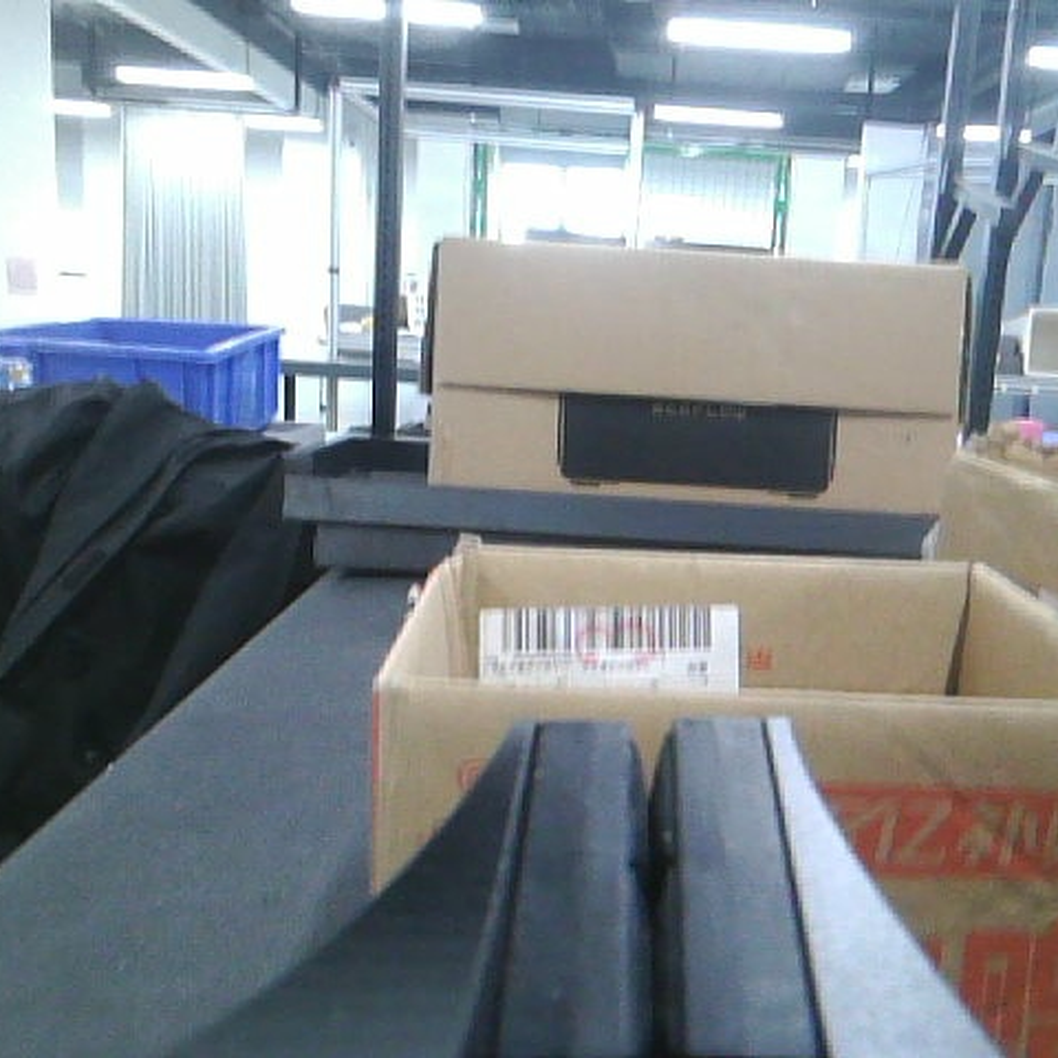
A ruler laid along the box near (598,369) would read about 457 millimeters.
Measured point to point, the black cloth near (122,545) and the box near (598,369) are 442 millimeters apart.
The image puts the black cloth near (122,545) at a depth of 957 millimeters.
